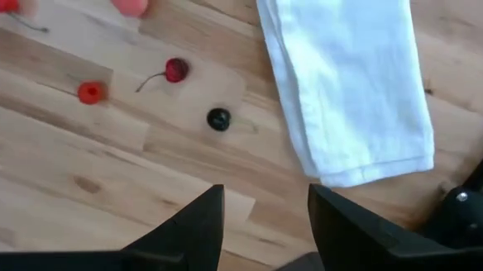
From the camera's view, would pushing the red berry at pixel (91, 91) on its right side make it slide toward the red cherry at pixel (177, 66)?
1) yes
2) no
Answer:
2) no
Told to pick the object farther left in the photo, which should the robot choose: the red berry or the red cherry at pixel (177, 66)?
1) the red cherry
2) the red berry
Answer:
2) the red berry
From the camera's own point of view, is the cloth at pixel (341, 41) toward its right or left?
1) right
2) left
Answer:
1) right
